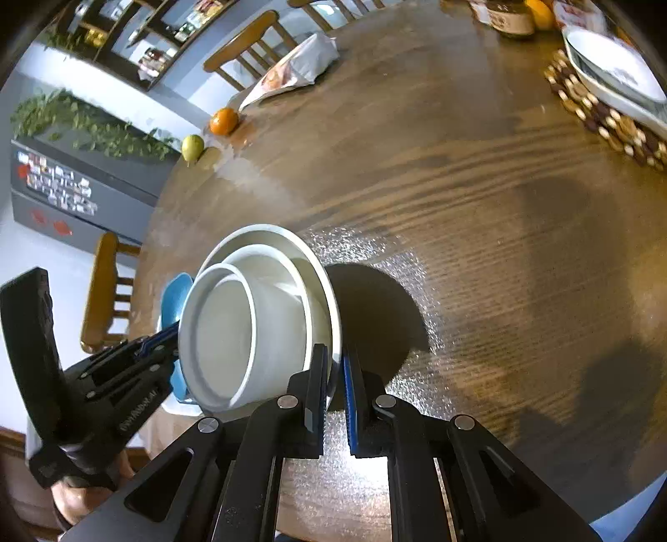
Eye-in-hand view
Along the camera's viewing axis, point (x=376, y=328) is 6.4 inches out.
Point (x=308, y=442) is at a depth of 2.7 inches.
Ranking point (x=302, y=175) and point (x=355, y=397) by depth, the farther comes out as point (x=302, y=175).
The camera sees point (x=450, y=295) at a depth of 5.6 inches.
